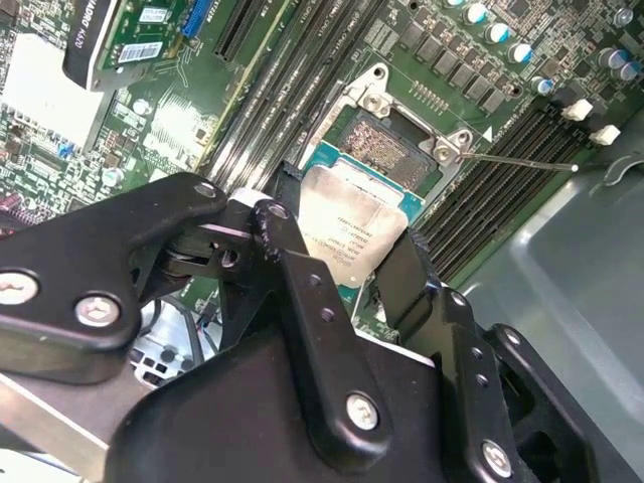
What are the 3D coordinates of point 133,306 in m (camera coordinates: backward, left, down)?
(-0.065, 0.030, 0.011)

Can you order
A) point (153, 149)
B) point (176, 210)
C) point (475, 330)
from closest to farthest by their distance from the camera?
point (176, 210) → point (475, 330) → point (153, 149)

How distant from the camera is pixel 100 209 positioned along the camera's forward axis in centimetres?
7.9

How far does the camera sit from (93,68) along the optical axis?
13.7cm

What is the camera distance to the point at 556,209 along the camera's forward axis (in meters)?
0.223

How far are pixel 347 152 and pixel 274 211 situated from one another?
111mm

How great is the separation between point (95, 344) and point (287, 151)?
0.173 meters

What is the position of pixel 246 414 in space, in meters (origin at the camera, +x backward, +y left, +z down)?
(-0.060, 0.011, 0.027)

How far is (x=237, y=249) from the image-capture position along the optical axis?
104 millimetres

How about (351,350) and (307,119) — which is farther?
(307,119)

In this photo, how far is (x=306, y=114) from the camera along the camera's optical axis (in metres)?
0.209

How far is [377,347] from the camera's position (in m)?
0.090

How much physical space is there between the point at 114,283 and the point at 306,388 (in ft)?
0.120

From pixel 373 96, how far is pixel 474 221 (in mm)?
94

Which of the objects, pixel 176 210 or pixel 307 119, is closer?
pixel 176 210

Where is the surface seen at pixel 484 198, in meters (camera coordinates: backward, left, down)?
(-0.223, -0.092, -0.022)

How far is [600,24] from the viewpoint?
18.5 cm

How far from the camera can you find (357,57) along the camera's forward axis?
19.6cm

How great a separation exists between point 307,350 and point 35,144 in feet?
0.766

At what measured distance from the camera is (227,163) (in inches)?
8.70

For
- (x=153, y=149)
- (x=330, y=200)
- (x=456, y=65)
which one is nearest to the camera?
(x=330, y=200)

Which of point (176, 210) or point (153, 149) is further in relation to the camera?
point (153, 149)

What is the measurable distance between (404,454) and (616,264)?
0.159 meters
